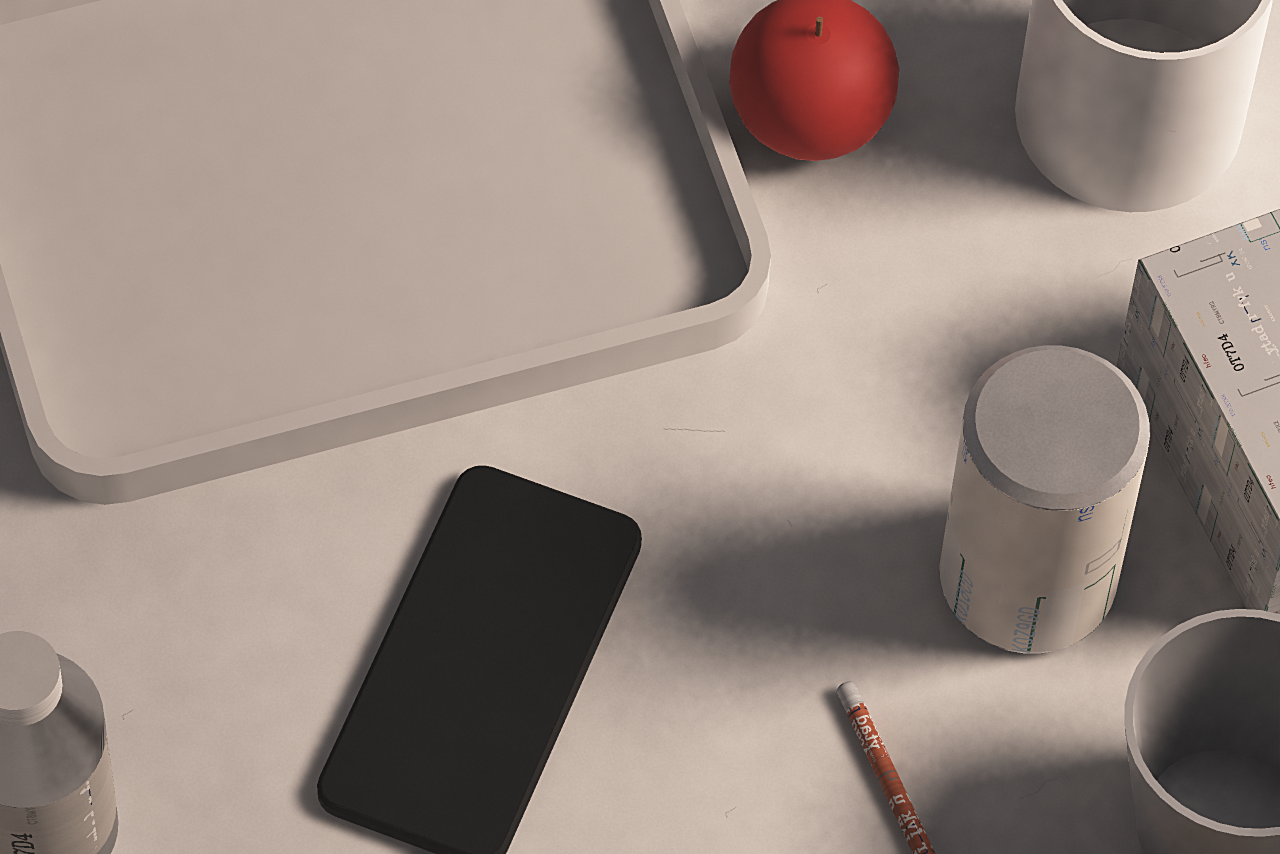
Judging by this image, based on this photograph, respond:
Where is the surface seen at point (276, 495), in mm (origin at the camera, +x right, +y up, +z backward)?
(-136, -26, -2071)

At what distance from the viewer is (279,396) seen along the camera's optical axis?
2.09m

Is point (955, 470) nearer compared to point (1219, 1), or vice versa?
point (955, 470)

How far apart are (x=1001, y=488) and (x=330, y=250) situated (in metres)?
0.31

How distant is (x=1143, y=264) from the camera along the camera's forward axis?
6.679ft

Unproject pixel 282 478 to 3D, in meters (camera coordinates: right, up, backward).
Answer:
(-0.134, -0.019, -2.075)

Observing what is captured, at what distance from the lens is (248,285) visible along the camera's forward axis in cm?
211.0

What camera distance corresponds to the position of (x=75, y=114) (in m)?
2.15

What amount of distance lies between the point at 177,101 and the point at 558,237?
0.16 m

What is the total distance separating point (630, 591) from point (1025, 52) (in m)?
0.26

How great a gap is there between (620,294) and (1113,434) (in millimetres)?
242

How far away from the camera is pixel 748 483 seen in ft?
6.82

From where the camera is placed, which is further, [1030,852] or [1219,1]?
[1219,1]

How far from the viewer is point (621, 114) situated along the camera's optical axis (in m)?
2.15

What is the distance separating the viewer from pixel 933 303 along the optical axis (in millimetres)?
2118

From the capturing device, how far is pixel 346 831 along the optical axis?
2006 millimetres

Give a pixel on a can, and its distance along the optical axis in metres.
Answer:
(1043,498), 1.942 metres
